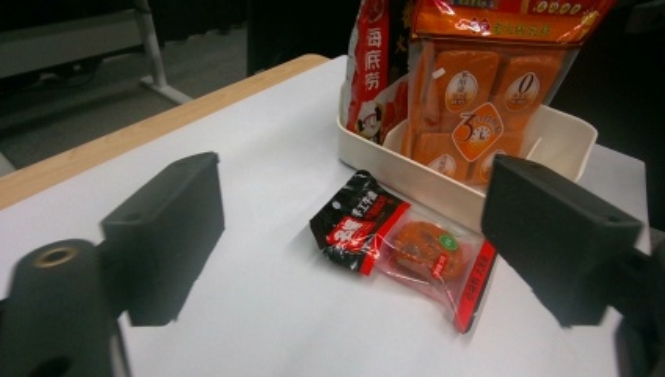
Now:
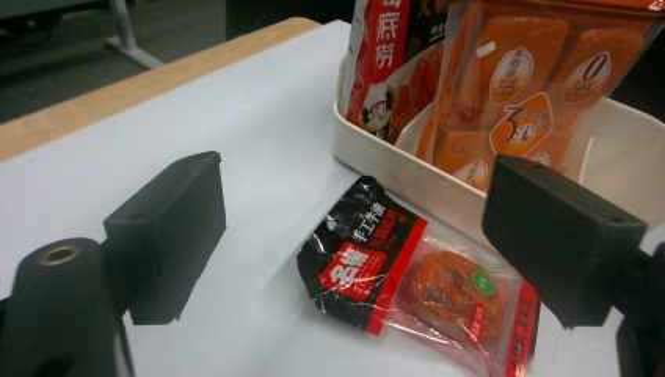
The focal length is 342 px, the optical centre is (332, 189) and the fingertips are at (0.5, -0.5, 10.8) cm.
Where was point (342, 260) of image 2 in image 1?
[343, 227]
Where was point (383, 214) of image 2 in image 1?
[376, 199]
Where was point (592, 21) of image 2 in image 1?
[516, 51]
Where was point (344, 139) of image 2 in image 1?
[345, 144]
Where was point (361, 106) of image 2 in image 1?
[356, 117]
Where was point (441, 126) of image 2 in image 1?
[415, 130]
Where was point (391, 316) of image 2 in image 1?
[378, 263]
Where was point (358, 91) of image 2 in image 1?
[353, 107]
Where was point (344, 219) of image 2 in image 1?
[345, 201]
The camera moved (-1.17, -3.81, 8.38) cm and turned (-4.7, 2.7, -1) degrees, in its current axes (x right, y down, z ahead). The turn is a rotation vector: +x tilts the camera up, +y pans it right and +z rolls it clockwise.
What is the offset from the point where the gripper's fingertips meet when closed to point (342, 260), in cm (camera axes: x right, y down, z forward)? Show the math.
Same point in image 1: (343, 227)
Lens distortion: small
Without the rotation = (343, 227) rotated by (4.7, -2.7, 1) degrees = (326, 199)
Shift in y = 199 - 260 = -61 px
Pixels from centre = 199 - 189 = 10 px
Depth = (focal length × move down - pixels from centre × move ahead) / shift = (342 × (-3.81) - 10 × 8.38) / (-61) = (-1303.02 - 83.8) / (-61) = -1386.82 / (-61) = 22.7 cm
Right of the camera = (x - centre x) × depth / focal length = (342 - 332) × 22.7 / 342 = 0.7 cm
Down from the camera = (y - centre y) × depth / focal length = (260 - 189) × 22.7 / 342 = 4.7 cm
From the fingertips = (right, down, depth) - fingertips = (0.7, 4.7, 22.7) - (0.5, -0.5, 10.8) = (0.2, 5.2, 11.9) cm
Would the fingertips close on that exact spot? no
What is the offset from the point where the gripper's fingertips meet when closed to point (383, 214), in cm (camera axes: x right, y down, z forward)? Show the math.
Same point in image 1: (376, 199)
Lens distortion: small
Without the rotation = (376, 199) rotated by (4.7, -2.7, 1) degrees = (360, 172)
Shift in y = 172 - 214 = -42 px
Pixels from centre = 172 - 189 = -17 px
Depth = (focal length × move down - pixels from centre × move ahead) / shift = (342 × (-3.81) - (-17) × 8.38) / (-42) = (-1303.02 - (-142.46)) / (-42) = -1160.56 / (-42) = 27.6 cm
Right of the camera = (x - centre x) × depth / focal length = (383 - 332) × 27.6 / 342 = 4.1 cm
Down from the camera = (y - centre y) × depth / focal length = (214 - 189) × 27.6 / 342 = 2.0 cm
From the fingertips = (right, down, depth) - fingertips = (4.1, 2.0, 27.6) - (0.5, -0.5, 10.8) = (3.6, 2.5, 16.8) cm
Would the fingertips close on that exact spot? no
